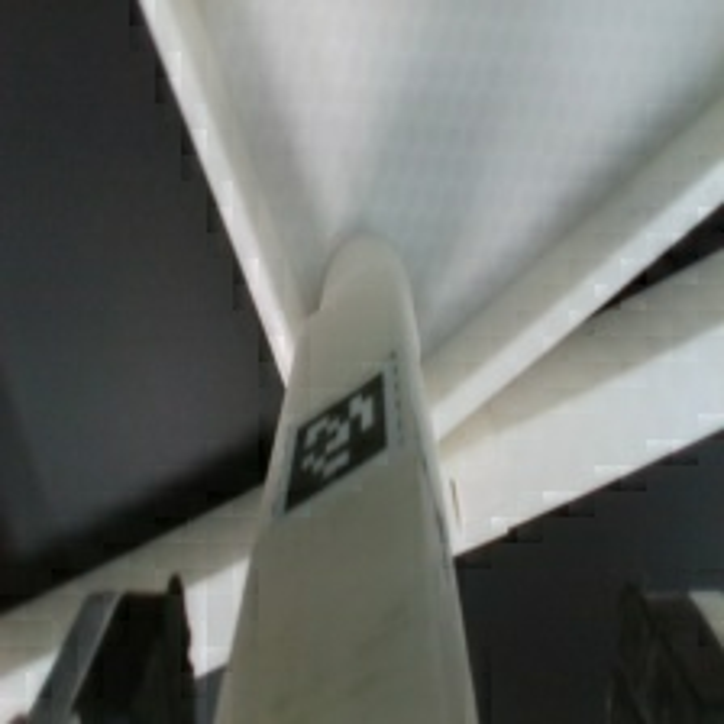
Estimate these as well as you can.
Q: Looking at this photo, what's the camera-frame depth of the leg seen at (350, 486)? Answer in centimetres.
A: Approx. 8.9 centimetres
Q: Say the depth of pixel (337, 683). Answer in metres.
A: Approx. 0.063 metres
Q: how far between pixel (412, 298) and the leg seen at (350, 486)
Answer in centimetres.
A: Approx. 10.0 centimetres
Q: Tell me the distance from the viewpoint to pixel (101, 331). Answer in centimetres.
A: Approx. 18.9 centimetres
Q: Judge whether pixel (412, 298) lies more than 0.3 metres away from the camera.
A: No
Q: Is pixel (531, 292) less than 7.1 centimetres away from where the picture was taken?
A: No
